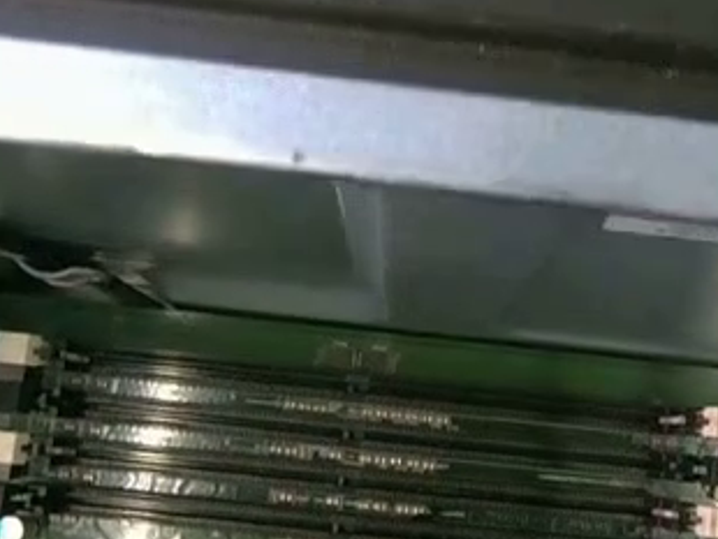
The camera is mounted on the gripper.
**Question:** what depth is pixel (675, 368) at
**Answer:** I'd estimate 0.199 m.

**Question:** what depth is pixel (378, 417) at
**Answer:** I'd estimate 0.202 m.

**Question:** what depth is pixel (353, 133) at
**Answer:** I'd estimate 0.060 m.

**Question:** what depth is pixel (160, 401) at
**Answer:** I'd estimate 0.204 m.

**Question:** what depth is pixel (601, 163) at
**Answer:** I'd estimate 0.059 m.

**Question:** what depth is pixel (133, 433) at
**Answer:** I'd estimate 0.203 m.

